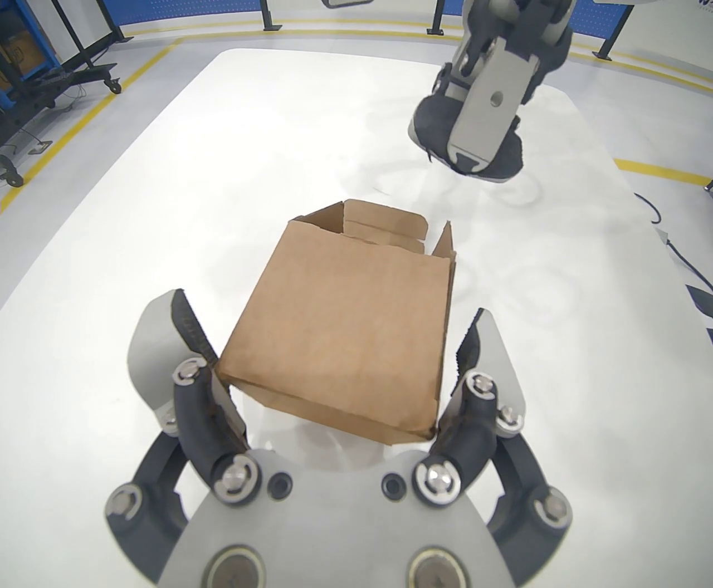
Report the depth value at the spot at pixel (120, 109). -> 158.8cm.
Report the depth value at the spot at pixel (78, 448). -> 14.3cm.
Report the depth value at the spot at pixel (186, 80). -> 177.1cm.
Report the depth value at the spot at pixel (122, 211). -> 24.5cm.
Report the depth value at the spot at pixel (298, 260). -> 11.7cm.
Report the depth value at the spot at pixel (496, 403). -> 7.8cm.
